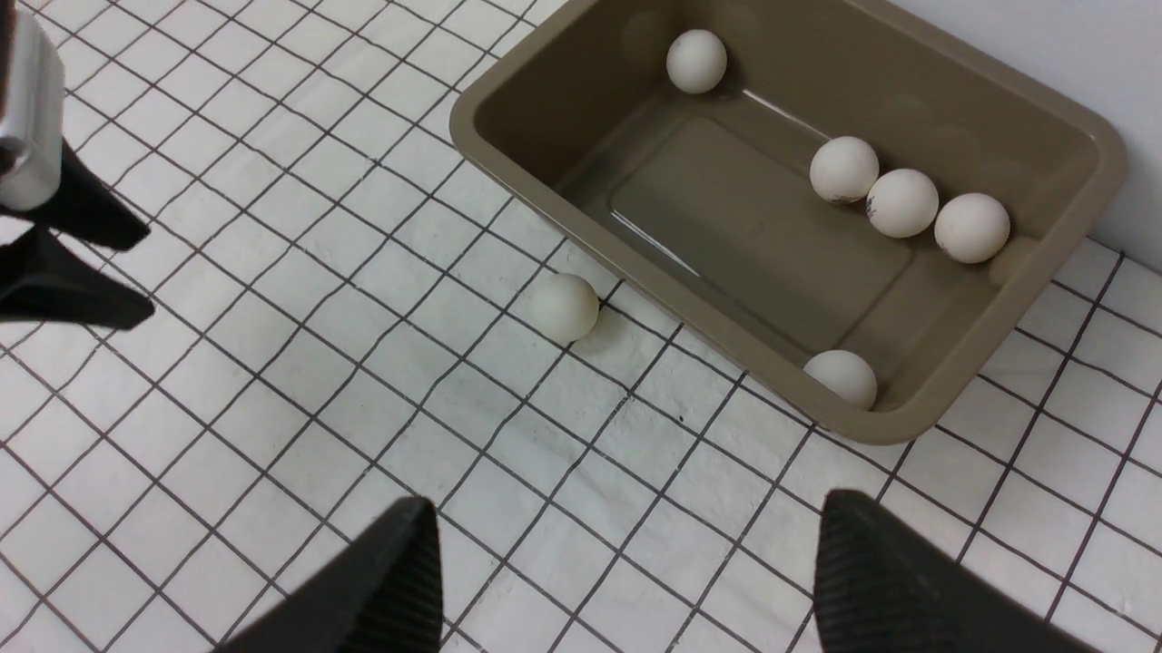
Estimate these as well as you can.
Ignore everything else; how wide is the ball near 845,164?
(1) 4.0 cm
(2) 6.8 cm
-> 1
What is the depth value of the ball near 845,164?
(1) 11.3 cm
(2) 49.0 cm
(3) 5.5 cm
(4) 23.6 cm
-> 2
